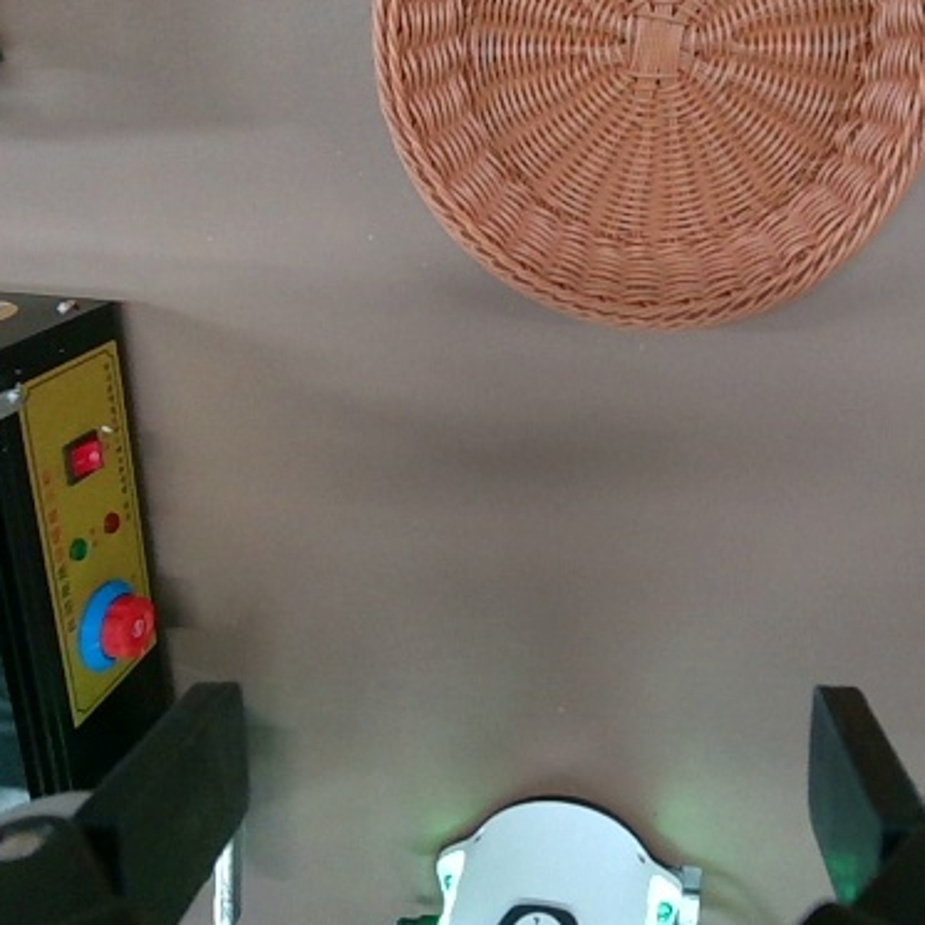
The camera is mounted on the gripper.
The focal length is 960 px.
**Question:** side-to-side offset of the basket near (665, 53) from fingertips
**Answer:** Right by 4.7 centimetres

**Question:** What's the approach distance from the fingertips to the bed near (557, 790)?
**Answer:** This photo doesn't show any bed.

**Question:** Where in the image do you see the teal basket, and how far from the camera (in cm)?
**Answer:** I can't find the teal basket in this picture.

